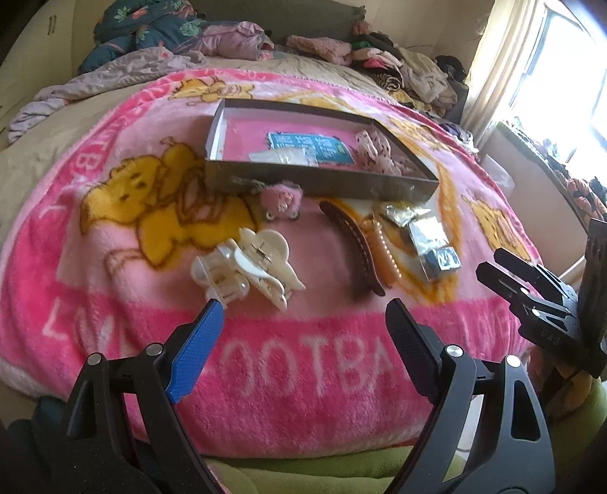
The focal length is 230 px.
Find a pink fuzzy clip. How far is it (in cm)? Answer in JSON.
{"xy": [283, 200], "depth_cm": 20.9}
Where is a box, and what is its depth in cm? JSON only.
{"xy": [319, 182], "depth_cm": 24.4}
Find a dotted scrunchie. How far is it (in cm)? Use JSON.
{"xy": [379, 154], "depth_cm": 31.1}
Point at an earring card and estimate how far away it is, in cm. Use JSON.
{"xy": [433, 243], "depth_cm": 26.1}
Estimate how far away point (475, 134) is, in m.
1.327
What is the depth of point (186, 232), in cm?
19.5
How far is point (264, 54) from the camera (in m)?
0.963
